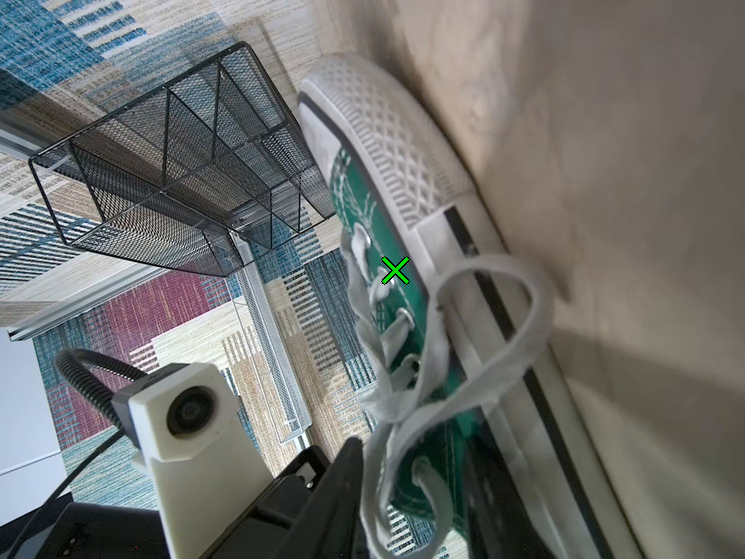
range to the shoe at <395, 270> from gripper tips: 5.3 cm
